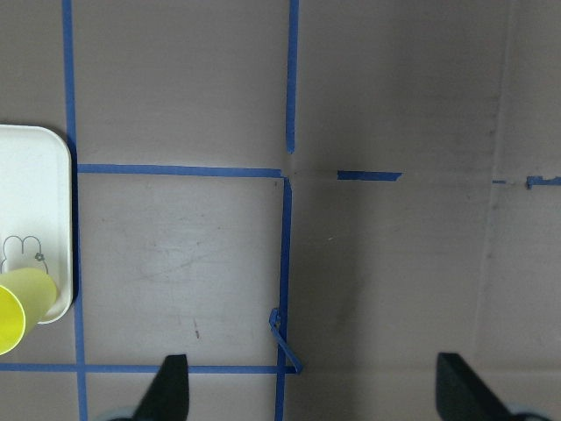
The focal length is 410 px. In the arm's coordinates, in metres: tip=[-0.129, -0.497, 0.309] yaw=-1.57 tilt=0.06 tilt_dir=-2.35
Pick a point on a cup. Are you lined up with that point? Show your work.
Cup: at (28, 289)
Spot straight below the gripper: (282, 222)
Error right in the picture ≈ -0.261 m
Error up in the picture ≈ -0.056 m
Picture right, in the arm's axes = (cos(yaw), sin(yaw)) = (cos(-1.57), sin(-1.57)) = (0.001, -1.000)
Picture up, in the arm's axes = (-sin(yaw), cos(yaw)) = (1.000, 0.001)
Move = error right × picture right + error up × picture up = -0.261 × (0.001, -1.000) + (-0.056) × (1.000, 0.001) = (-0.056, 0.261) m
Goal = tip + move = (-0.129, -0.497) + (-0.056, 0.261) = (-0.185, -0.236) m
Length of the move = √((-0.056)² + 0.261²) = 0.267 m
Lined up (within 0.02 m)? 0.267 ≥ 0.02, so no
